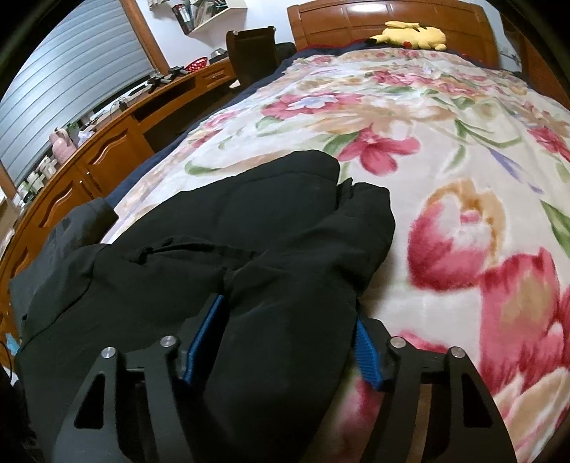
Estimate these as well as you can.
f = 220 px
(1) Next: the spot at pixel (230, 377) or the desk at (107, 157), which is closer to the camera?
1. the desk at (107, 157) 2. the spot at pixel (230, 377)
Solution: 2
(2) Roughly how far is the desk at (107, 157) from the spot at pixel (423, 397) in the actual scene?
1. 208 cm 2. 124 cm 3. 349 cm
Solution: 2
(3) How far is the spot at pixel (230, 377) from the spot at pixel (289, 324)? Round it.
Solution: 3 cm
